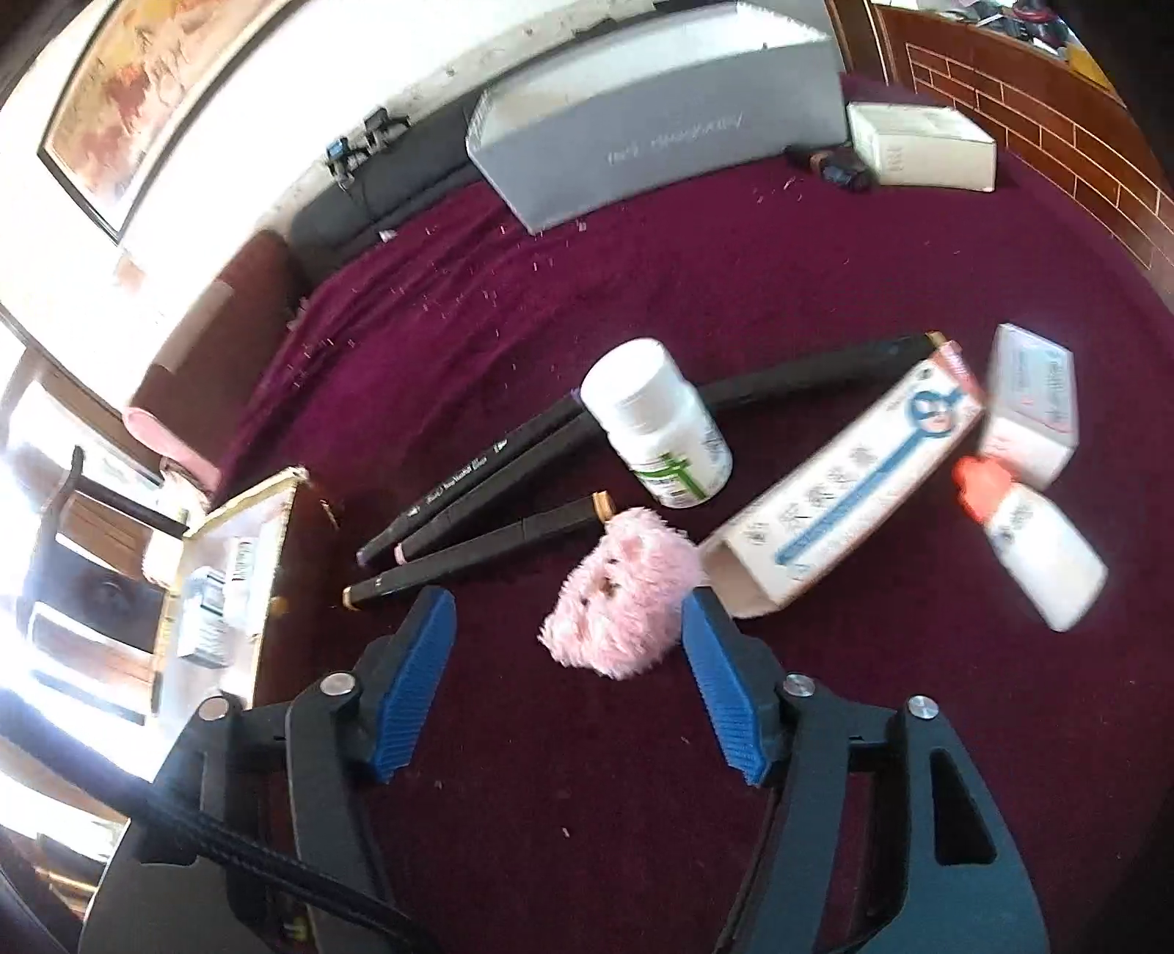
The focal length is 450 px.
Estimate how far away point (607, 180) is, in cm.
28.7
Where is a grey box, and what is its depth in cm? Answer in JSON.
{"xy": [660, 125], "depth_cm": 23.9}
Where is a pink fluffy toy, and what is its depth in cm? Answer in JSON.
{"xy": [624, 594], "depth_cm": 12.4}
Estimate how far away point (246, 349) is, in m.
1.194
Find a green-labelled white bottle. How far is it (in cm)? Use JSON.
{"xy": [660, 425], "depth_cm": 13.4}
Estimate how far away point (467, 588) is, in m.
0.193
